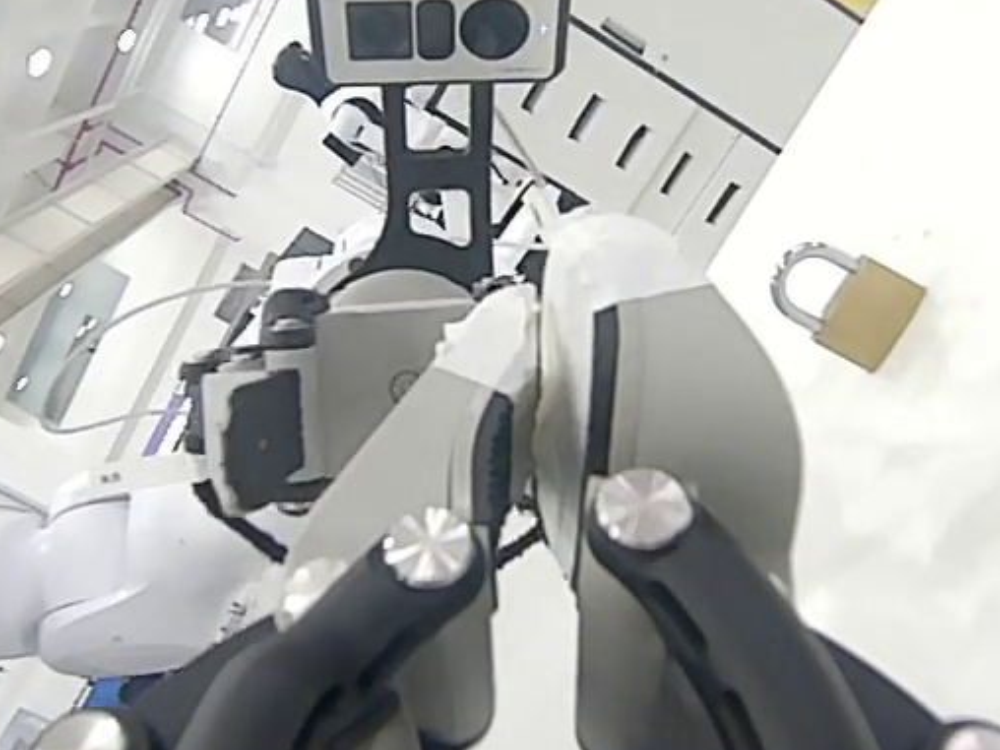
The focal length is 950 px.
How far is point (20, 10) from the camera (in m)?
5.332
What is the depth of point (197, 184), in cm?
609.8
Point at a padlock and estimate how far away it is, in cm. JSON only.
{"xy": [871, 310], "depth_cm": 41.3}
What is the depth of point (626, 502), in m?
0.088
